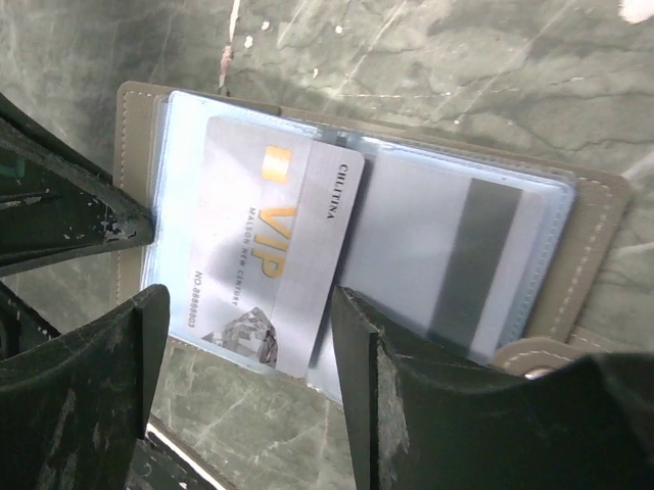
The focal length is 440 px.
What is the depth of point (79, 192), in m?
0.157
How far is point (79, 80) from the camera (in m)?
0.221
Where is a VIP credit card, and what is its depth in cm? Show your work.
Pixel: (281, 179)
Edge pixels: (194, 227), (335, 266)
Apparent span = sqrt((335 - 194)^2 + (266 - 227)^2) = 146 px
Actual span ≈ 5.2 cm
Distance from the camera = focal length * actual span / apparent span = 440 * 5.2 / 146 = 15.7 cm
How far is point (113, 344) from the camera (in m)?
0.100
